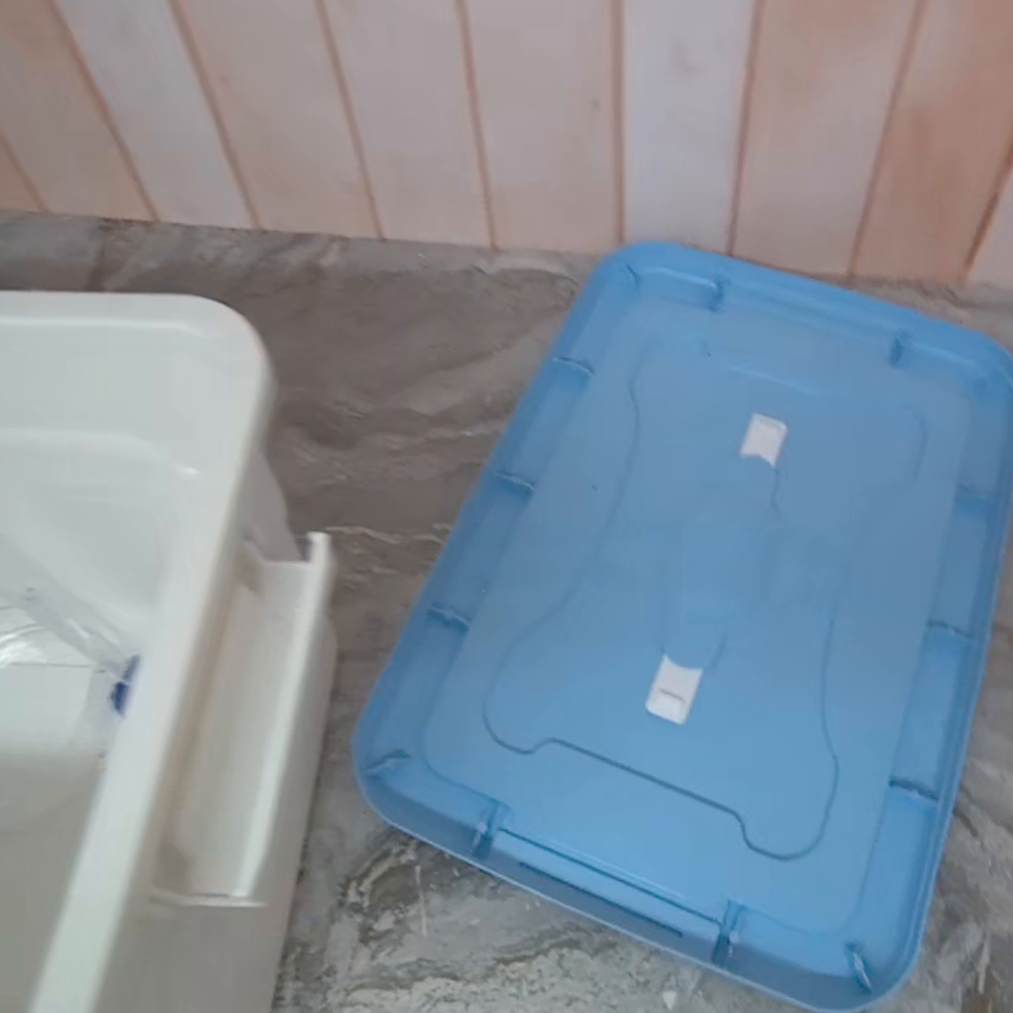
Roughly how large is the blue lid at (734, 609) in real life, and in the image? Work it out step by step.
Actual size ≈ 33.7 cm
Edge pixels: (603, 922), (865, 298)
Apparent size = √((865 − 603)² + (922 − 298)²) = 677 px
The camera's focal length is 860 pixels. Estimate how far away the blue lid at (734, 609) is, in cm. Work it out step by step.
Distance = focal length × actual size ÷ apparent size = 860 × 33.7 ÷ 677 = 42.8 cm
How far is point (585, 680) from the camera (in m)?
0.39
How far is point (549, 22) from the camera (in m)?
0.41
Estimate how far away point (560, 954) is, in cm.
34.6
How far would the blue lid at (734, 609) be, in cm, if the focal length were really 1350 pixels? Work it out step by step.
Distance = focal length × actual size ÷ apparent size = 1350 × 33.7 ÷ 677 = 67.2 cm
